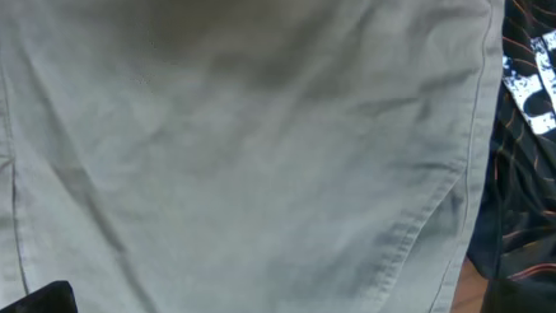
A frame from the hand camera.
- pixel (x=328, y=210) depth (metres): 0.246
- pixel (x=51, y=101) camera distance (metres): 0.223
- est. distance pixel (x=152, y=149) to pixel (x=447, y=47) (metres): 0.175
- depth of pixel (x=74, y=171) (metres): 0.226
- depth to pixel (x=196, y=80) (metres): 0.233
